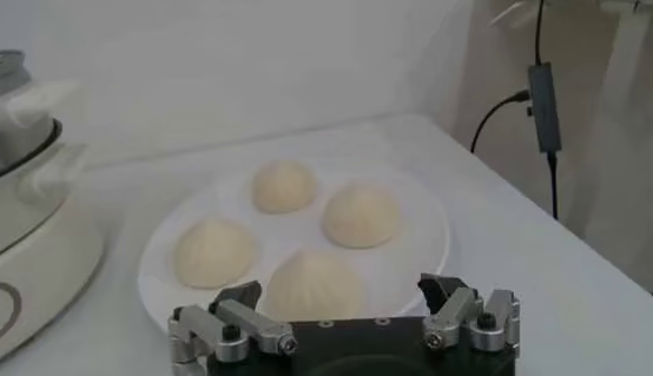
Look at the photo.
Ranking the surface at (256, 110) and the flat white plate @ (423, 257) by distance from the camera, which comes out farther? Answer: The surface at (256, 110)
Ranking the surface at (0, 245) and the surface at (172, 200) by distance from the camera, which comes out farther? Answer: The surface at (172, 200)
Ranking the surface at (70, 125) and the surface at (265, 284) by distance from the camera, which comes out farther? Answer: The surface at (70, 125)
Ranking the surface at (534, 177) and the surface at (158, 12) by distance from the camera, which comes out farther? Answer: The surface at (534, 177)
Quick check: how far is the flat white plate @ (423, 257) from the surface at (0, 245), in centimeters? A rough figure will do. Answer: 36 cm
